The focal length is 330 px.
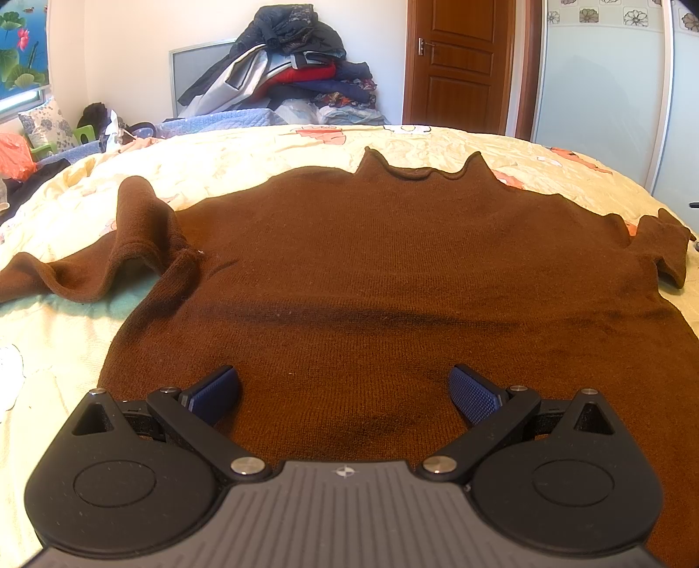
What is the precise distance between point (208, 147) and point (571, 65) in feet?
4.535

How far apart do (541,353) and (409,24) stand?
2.559m

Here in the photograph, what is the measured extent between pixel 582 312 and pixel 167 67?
2.834 meters

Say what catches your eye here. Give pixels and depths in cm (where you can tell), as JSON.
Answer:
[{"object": "wooden door", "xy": [459, 61], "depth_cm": 193.2}, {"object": "yellow patterned bedspread", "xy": [245, 153], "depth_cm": 44.8}, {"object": "sliding wardrobe", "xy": [603, 96]}, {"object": "brown knit sweater", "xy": [393, 262], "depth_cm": 22.0}]

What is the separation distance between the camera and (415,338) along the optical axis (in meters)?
0.165

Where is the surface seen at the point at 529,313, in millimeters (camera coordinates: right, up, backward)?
(112, -14, -178)

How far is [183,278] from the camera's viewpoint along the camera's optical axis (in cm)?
19.2

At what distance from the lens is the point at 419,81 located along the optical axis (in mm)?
2039

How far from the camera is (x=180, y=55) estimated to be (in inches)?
69.09

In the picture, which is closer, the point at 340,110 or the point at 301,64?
the point at 301,64

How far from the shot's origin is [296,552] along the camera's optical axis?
0.124 feet

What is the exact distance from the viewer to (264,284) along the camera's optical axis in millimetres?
199

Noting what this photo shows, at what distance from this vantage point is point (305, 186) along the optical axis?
1.043ft

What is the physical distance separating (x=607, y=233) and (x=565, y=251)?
0.109 metres

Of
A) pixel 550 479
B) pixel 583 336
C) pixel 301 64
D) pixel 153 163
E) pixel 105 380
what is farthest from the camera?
pixel 301 64

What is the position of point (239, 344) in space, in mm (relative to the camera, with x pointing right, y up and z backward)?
(-55, -28, -163)

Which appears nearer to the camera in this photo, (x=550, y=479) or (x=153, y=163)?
(x=550, y=479)

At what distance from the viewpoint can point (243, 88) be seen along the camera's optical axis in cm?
148.1
